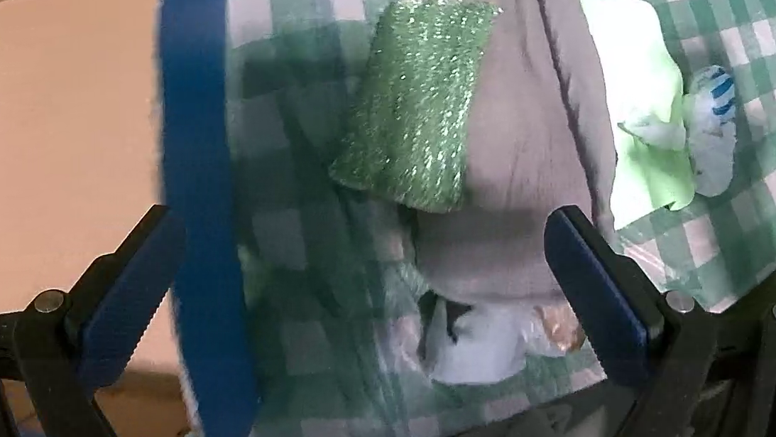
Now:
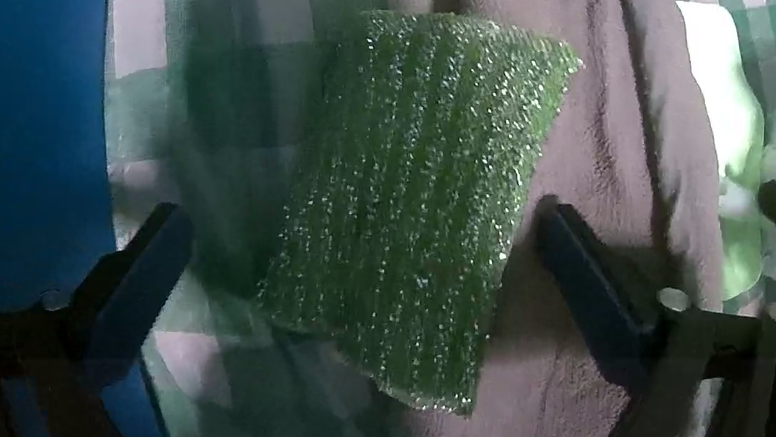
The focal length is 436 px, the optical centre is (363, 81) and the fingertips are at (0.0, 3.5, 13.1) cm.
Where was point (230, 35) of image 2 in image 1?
[314, 19]
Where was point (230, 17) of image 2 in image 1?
[314, 9]
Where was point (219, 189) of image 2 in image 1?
[308, 106]
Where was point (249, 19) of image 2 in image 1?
[326, 10]
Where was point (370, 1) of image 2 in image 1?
out of view
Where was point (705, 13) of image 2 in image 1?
[627, 6]
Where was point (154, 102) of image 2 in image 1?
[265, 59]
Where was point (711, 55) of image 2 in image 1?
[633, 34]
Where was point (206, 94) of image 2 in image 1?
[299, 53]
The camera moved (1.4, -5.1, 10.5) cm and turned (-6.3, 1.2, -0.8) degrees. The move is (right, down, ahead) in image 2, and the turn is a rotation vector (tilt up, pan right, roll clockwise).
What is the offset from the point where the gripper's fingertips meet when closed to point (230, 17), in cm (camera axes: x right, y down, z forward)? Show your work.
Match in image 1: (314, 9)
Lens distortion: too large to triangulate
Depth ≈ 15.0 cm
Right of the camera ≈ -4.8 cm
Down from the camera ≈ -2.3 cm
Offset = (right, down, depth) − fingertips = (-4.8, -2.3, 15.0) − (0.0, 3.5, 13.1) = (-4.8, -5.8, 1.9) cm
Between the fingers? no
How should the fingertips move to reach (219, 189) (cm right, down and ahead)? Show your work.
Match in image 1: (308, 106)
Lens distortion: small
With the camera's turn undone = (308, 106) rotated by (6.3, -1.2, 0.8) degrees = (299, 57)
Disparity in y = 57 − 189 = -132 px
Pixels from centre = 57 − 81 = -24 px
Depth = (focal length × move down − pixels from centre × move ahead) ÷ disparity = (436 × (-5.1) − (-24) × 10.5) ÷ (-132) = (-2223.6 − (-252)) ÷ (-132) = -1971.6 ÷ (-132) = 14.9 cm
Right of the camera ≈ -5.2 cm
Down from the camera ≈ 3.9 cm
Offset = (right, down, depth) − fingertips = (-5.2, 3.9, 14.9) − (0.0, 3.5, 13.1) = (-5.2, 0.4, 1.8) cm
Between the fingers? no
